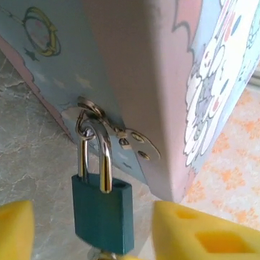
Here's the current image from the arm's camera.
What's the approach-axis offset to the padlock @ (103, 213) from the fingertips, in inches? Close to 0.2 in.
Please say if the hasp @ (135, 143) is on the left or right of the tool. Right!
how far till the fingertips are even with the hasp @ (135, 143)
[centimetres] Something like 1.6 cm.
